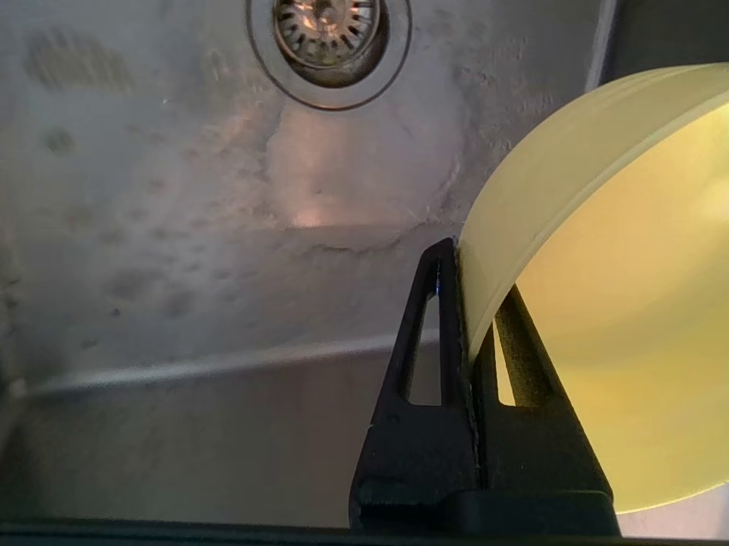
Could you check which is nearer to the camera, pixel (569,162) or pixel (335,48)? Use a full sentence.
Pixel (569,162) and pixel (335,48) differ in depth, and the closer of them is pixel (569,162).

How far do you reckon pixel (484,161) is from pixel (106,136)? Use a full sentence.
In the real scene, pixel (484,161) and pixel (106,136) are separated by 11.9 in, point to point.

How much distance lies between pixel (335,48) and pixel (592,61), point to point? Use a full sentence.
The actual distance between pixel (335,48) and pixel (592,61) is close to 9.5 in.

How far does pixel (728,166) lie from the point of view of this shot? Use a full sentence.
The photo places pixel (728,166) at a depth of 5.4 in.

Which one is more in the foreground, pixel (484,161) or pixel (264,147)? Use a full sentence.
Out of pixel (484,161) and pixel (264,147), closest to the camera is pixel (264,147).

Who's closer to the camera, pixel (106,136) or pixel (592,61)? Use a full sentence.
When pixel (106,136) and pixel (592,61) are compared by distance to the camera, the closer is pixel (106,136).

